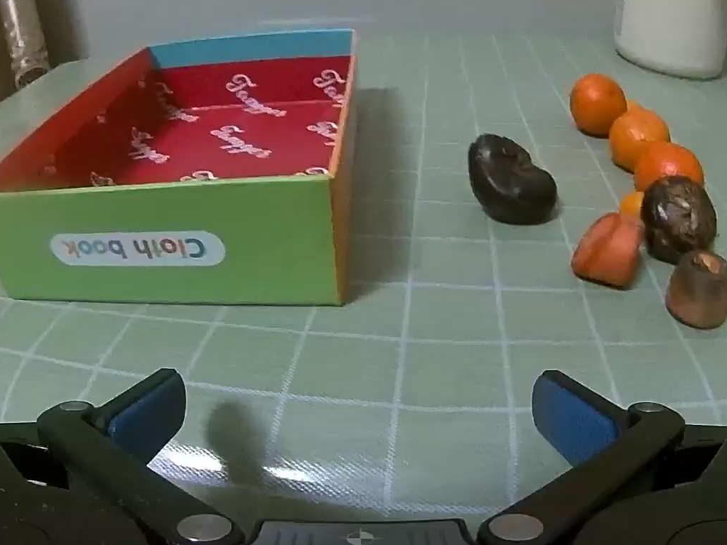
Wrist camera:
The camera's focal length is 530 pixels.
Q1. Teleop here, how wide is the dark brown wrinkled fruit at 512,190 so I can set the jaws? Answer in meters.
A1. 0.055 m

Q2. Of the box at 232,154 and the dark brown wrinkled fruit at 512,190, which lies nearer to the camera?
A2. The dark brown wrinkled fruit

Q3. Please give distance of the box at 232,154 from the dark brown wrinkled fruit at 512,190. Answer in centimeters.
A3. 18.2 cm

